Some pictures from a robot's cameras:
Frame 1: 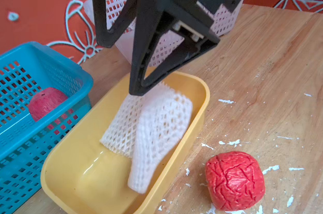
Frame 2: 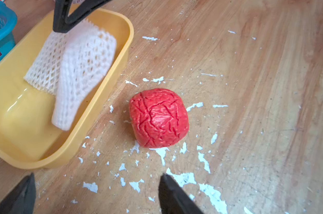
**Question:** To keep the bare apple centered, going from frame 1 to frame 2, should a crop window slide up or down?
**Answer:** up

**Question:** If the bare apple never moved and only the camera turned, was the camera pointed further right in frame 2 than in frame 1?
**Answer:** yes

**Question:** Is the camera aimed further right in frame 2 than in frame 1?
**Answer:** yes

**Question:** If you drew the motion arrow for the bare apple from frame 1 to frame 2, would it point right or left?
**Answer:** left

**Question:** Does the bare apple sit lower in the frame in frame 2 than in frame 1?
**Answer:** no

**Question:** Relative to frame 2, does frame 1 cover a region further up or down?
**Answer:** up

